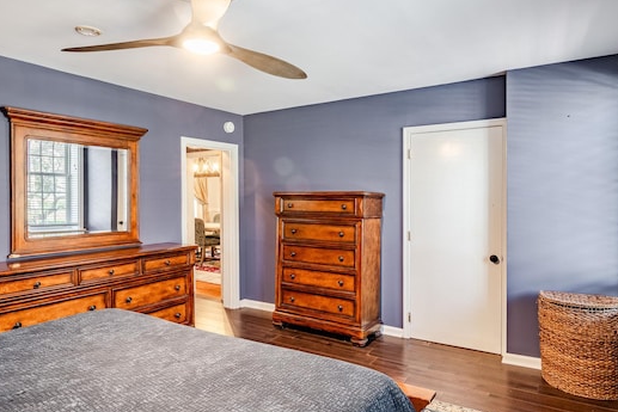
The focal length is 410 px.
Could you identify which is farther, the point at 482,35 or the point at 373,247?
the point at 373,247

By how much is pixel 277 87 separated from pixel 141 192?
1682mm

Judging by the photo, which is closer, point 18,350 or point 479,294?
point 18,350

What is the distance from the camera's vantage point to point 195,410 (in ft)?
3.84

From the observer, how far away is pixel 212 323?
14.8 feet

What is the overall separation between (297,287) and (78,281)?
2.00m

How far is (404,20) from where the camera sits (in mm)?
2400

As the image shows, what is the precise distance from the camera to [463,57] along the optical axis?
3.05m

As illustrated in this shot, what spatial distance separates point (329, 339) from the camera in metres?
3.95

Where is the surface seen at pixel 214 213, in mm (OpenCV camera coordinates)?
(-2274, 172, 9878)

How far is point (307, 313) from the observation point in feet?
13.5

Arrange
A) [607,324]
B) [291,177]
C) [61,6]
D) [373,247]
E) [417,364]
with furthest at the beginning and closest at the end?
[291,177]
[373,247]
[417,364]
[607,324]
[61,6]

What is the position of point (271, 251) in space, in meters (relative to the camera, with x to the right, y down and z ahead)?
(-0.45, 0.55, 5.01)

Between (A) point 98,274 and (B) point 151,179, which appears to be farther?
(B) point 151,179

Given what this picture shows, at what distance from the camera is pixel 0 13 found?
7.63 feet

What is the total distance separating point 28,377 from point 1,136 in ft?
7.82

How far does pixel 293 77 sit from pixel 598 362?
2.72 metres

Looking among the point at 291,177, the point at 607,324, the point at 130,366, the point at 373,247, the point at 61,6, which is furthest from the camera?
the point at 291,177

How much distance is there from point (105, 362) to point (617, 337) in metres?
3.04

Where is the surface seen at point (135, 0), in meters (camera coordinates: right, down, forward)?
(-0.91, -1.08, 2.15)

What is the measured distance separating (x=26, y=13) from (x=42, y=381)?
206cm

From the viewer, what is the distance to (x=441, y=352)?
3669 mm

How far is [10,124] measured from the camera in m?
3.07
